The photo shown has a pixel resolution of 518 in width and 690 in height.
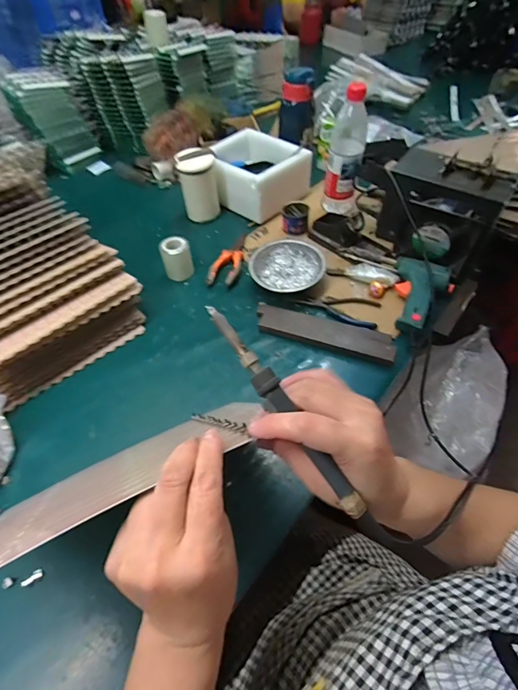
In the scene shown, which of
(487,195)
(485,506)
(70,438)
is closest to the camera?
(485,506)

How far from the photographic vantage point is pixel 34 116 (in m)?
0.80

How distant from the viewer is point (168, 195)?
2.742 feet

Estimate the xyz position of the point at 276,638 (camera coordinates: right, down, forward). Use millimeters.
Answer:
(18, 311, 389)

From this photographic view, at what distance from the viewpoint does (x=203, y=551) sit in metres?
0.21

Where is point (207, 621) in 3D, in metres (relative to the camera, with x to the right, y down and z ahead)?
(-0.032, 0.170, 0.226)

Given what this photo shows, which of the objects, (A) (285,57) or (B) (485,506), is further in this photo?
(A) (285,57)

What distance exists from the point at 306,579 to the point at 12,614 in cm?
32.2

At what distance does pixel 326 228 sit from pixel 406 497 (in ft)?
1.76

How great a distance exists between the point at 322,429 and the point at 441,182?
54.4 cm

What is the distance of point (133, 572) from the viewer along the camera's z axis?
210 millimetres

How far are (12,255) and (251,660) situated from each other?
0.59 metres

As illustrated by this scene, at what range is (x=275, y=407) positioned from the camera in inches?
10.39

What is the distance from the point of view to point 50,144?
0.86 meters

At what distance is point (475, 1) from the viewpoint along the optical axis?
1.14m

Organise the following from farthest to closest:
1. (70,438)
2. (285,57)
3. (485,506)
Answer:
(285,57) > (70,438) > (485,506)

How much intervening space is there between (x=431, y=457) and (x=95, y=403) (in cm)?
59.3

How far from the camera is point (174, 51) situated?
86.5 centimetres

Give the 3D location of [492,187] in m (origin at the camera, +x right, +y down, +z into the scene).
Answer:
(0.360, -0.243, 0.567)

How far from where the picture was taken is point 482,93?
3.842ft

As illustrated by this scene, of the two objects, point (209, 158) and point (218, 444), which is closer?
point (218, 444)

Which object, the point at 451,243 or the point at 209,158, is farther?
the point at 209,158

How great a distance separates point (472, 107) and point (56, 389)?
4.702ft
